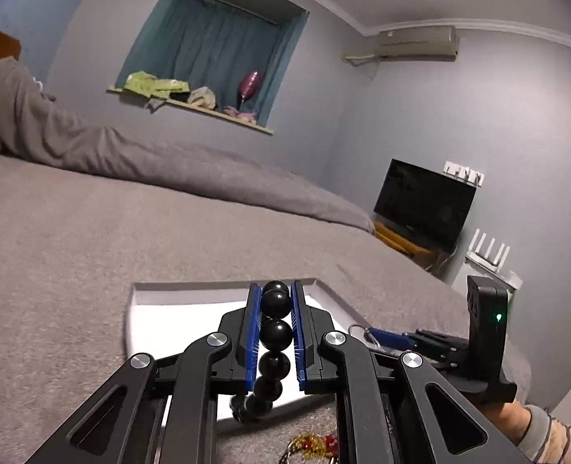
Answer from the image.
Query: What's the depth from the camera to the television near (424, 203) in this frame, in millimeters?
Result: The camera is 1475 mm from the television near (424, 203).
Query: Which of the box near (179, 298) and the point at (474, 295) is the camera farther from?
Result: The box near (179, 298) is further.
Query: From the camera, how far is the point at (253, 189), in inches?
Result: Roughly 34.1 in from the viewpoint.
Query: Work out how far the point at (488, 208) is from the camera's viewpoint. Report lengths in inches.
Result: The camera is 48.0 in from the point at (488, 208).
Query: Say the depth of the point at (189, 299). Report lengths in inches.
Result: Looks like 12.0 in.
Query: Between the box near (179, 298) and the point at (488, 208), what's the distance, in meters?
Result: It's about 1.720 m.
